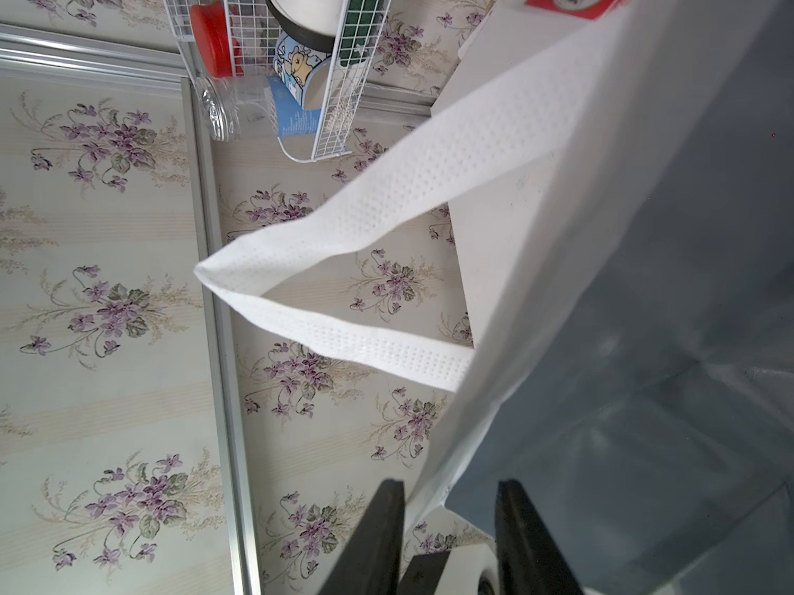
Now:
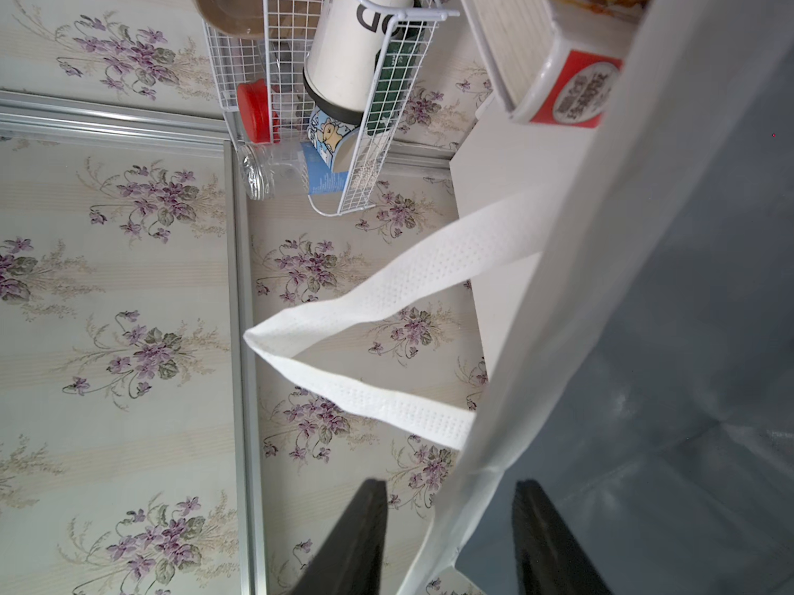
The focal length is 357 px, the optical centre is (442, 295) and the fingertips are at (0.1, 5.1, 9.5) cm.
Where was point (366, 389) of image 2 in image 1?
[343, 328]
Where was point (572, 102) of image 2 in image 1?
out of view
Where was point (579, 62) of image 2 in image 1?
out of view
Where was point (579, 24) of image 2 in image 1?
out of view
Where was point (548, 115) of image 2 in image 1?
out of view
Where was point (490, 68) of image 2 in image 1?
out of view
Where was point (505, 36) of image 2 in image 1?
out of view
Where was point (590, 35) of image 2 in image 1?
out of view
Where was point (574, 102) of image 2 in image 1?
out of view
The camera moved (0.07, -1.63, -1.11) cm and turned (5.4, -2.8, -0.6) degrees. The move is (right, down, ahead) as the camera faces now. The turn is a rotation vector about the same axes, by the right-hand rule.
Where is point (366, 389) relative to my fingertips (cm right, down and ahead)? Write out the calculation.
Match in image 1: (343, 328)
Lens distortion: small, but non-square pixels can throw off triangulation
Depth ≈ 12.2 cm
Right of the camera ≈ -2.6 cm
Down from the camera ≈ 3.0 cm
From the fingertips = (right, down, depth) - fingertips = (-2.6, 3.0, 12.2) - (0.1, 5.1, 9.5) = (-2.7, -2.1, 2.7) cm
Between the fingers? no
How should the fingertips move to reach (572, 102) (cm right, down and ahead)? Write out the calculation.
Match in image 1: out of view, so can't triangulate
Depth ≈ 12.9 cm
Right of the camera ≈ 4.7 cm
Down from the camera ≈ -6.5 cm
From the fingertips = (right, down, depth) - fingertips = (4.7, -6.5, 12.9) - (0.1, 5.1, 9.5) = (4.6, -11.6, 3.4) cm
Between the fingers? no
